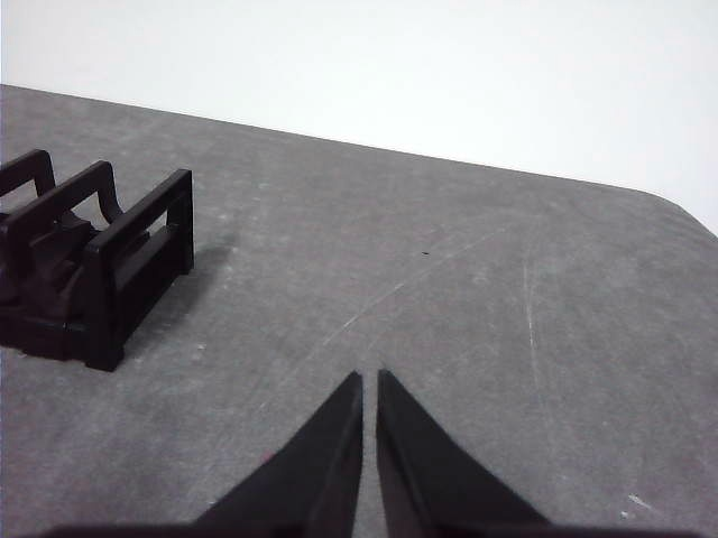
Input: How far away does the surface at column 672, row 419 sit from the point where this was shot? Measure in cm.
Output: 32.8 cm
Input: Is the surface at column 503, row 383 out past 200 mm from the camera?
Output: Yes
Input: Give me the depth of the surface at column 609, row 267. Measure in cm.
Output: 50.9 cm
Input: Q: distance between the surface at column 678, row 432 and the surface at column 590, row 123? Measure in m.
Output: 0.496 m
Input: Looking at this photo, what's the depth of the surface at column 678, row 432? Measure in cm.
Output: 31.9 cm
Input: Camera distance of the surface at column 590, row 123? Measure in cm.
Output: 69.8 cm
